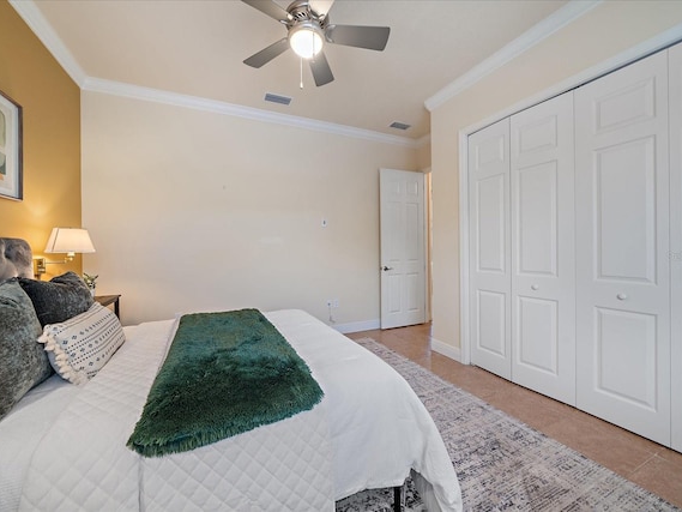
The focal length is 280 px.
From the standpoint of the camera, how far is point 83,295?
1.49 meters

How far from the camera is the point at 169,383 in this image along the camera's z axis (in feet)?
3.38

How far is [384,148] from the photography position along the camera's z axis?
4096 millimetres

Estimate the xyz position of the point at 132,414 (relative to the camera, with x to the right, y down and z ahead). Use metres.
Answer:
(-0.70, 0.53, 0.90)

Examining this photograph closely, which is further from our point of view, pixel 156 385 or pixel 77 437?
pixel 156 385

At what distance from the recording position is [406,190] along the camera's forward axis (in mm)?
4085

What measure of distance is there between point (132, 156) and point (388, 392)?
3.27 metres

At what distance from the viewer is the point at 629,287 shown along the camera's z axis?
1.83 metres

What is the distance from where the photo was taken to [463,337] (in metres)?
2.88

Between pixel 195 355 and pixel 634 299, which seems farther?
pixel 634 299

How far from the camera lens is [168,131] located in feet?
9.54

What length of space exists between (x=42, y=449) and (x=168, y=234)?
2.51 meters

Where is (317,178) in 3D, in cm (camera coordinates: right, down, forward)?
(-33, -102, 367)

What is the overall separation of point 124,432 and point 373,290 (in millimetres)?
3394

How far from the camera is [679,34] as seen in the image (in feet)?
5.36

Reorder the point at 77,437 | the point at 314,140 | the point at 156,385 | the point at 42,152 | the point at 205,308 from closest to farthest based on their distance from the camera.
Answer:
the point at 77,437
the point at 156,385
the point at 42,152
the point at 205,308
the point at 314,140

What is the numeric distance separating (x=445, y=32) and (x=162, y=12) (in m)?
2.05

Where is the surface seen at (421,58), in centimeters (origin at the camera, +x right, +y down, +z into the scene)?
(68, -171, 247)

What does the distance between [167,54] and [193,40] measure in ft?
1.09

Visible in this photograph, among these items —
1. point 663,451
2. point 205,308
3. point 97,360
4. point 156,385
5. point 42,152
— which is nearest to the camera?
point 156,385

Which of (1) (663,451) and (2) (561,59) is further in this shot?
(2) (561,59)

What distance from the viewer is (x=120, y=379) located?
1.12 m

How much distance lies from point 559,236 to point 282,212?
2.71 m
